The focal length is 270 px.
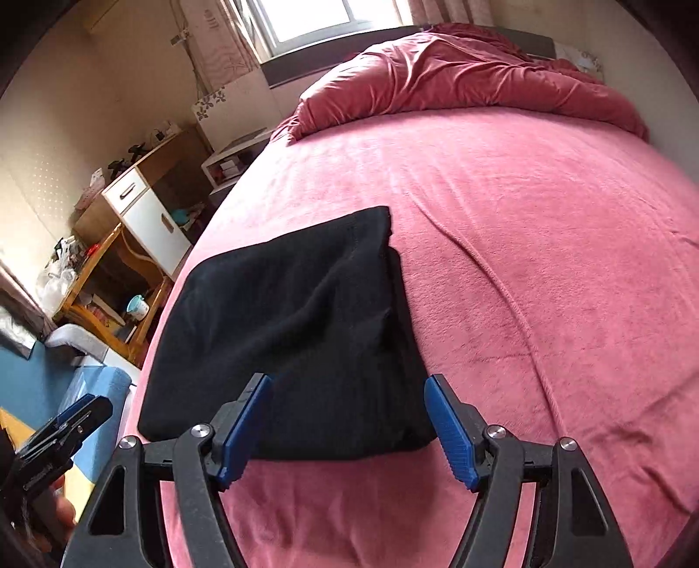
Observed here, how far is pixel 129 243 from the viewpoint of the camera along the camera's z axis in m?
0.973

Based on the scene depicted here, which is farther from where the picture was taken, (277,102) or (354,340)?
(277,102)

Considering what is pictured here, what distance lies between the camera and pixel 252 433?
0.086 m

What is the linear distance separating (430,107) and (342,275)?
83.1cm

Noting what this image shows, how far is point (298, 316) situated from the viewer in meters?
0.217

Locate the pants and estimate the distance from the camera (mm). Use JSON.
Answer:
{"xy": [296, 323], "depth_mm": 214}

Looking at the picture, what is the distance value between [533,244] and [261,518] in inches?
15.89

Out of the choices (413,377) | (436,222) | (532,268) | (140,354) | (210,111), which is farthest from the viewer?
(210,111)

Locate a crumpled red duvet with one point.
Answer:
(459, 74)

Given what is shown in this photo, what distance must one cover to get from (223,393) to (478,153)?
22.35 inches

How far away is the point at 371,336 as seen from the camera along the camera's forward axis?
17.5cm

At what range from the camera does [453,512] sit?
14.0cm

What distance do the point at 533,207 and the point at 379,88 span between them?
2.287 ft

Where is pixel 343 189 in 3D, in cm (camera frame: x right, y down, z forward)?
(-0.6, -20.2, 44.8)

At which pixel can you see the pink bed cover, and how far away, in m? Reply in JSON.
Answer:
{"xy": [546, 219], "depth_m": 0.276}

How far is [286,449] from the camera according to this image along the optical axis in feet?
0.517

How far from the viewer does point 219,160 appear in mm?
1338

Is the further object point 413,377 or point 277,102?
point 277,102

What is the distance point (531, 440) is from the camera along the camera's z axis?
0.149 m

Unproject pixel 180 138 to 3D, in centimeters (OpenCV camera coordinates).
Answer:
(-117.7, -116.9, 136.7)
